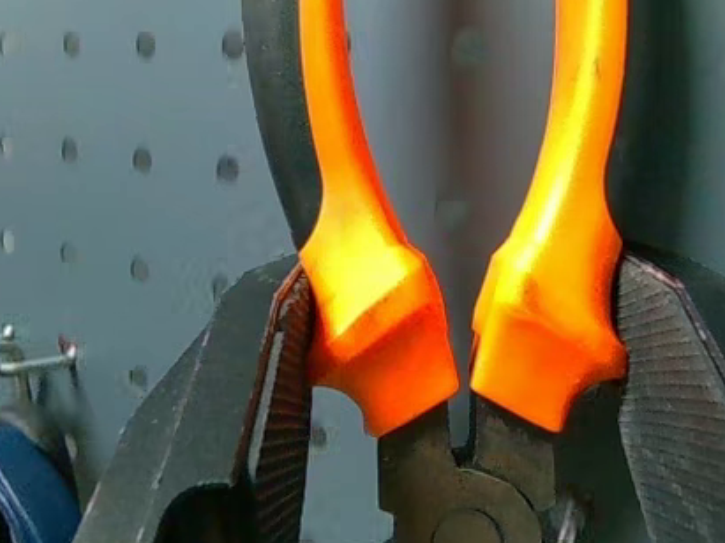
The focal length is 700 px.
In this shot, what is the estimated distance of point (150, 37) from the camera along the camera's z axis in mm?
149

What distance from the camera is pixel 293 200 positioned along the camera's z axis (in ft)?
0.282

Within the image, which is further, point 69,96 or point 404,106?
point 69,96

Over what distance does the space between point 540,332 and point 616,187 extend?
2.0cm

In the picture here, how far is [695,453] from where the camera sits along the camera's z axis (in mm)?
70

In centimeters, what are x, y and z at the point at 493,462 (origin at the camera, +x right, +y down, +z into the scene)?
(1.7, 2.4, 8.9)

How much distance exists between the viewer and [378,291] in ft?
0.264

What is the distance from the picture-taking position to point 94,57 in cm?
16.0

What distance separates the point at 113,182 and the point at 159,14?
41 millimetres

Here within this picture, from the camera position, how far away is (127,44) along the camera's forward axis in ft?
0.505

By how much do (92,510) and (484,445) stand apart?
0.046 meters

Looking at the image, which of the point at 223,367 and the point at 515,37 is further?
the point at 515,37

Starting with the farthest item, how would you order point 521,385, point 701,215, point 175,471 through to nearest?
point 701,215 → point 521,385 → point 175,471

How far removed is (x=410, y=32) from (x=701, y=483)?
0.086m

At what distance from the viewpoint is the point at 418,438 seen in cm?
9.0

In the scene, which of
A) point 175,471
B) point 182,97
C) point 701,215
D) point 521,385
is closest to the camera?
point 175,471

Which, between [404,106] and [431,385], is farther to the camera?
[404,106]

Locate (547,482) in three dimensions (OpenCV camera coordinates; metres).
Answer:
(0.024, 0.027, 0.089)

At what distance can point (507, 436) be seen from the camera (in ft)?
0.288

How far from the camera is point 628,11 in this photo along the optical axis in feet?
0.263

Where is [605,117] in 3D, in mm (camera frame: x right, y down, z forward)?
(29, -19, 81)

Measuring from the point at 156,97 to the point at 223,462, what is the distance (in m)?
0.110
